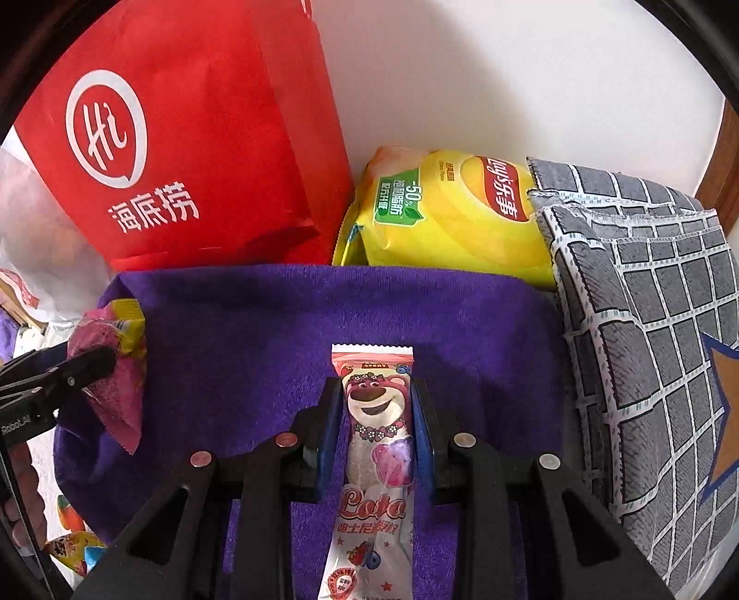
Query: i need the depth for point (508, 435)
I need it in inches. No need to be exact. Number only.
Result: 4
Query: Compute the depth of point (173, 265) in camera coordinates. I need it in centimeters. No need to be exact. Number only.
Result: 17
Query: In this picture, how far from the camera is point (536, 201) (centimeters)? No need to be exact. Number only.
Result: 13
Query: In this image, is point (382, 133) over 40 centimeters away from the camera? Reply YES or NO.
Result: NO.
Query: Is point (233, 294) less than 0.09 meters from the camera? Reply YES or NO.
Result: NO.
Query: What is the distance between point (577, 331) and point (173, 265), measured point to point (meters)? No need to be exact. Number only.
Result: 0.28
